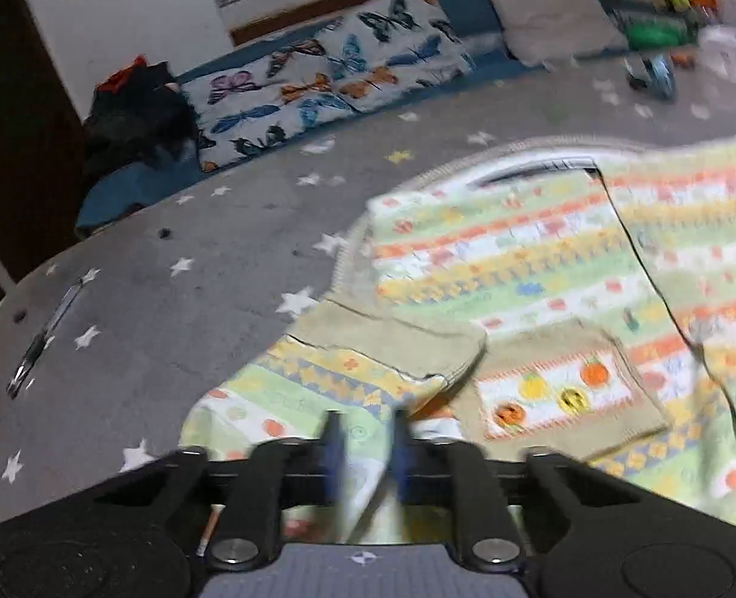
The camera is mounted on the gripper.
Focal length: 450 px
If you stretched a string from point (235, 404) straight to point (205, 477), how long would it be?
0.10 meters.
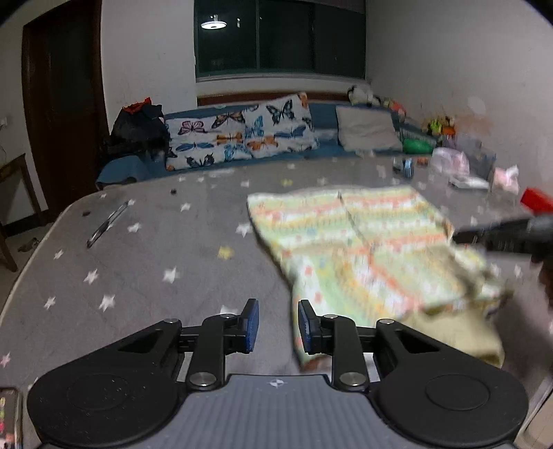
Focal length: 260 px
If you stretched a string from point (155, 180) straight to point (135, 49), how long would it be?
1.78 meters.
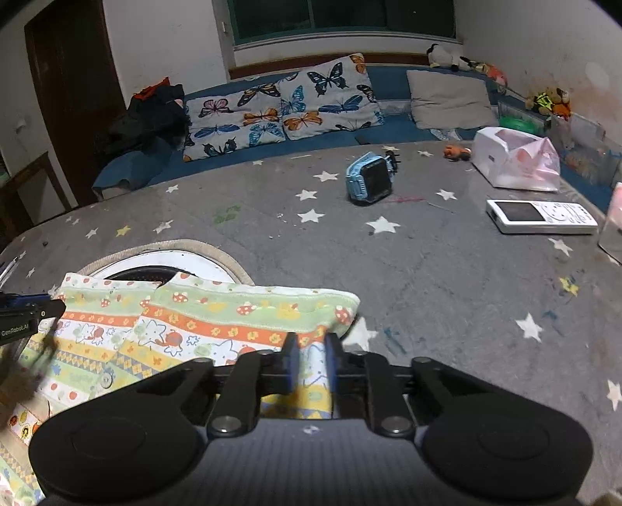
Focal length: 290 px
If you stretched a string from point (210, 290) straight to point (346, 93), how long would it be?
1.65 meters.
